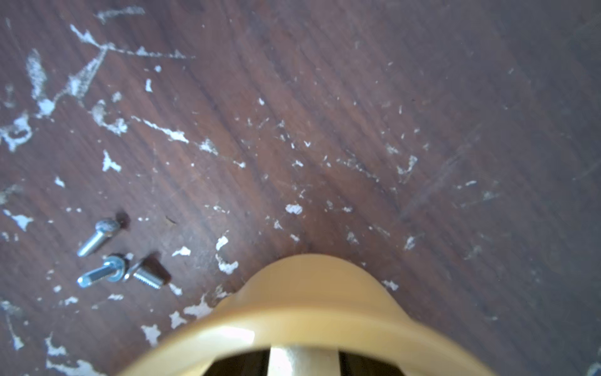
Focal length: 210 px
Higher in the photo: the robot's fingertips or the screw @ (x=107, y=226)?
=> The screw @ (x=107, y=226) is higher in the photo.
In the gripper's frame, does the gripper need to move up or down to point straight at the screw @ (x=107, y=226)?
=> The gripper should go up.
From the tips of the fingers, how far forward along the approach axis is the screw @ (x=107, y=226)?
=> About 1.9 centimetres.
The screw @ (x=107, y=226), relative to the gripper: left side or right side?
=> Left, as far as I can tell.
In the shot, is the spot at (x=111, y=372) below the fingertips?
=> Yes.
